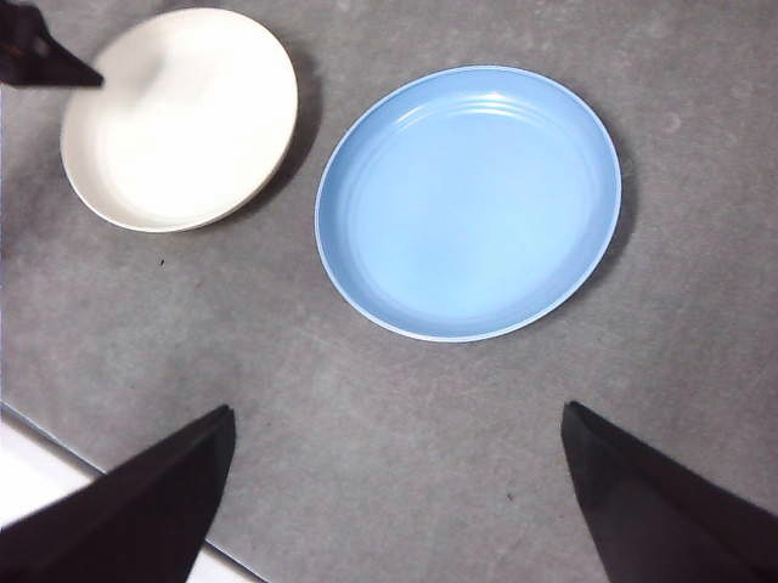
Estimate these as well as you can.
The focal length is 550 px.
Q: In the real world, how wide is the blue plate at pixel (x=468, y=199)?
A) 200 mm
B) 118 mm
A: A)
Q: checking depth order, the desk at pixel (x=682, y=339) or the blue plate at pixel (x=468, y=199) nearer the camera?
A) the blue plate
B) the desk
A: B)
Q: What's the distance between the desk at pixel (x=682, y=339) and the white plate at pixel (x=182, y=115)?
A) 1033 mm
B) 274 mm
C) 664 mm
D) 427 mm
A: D)
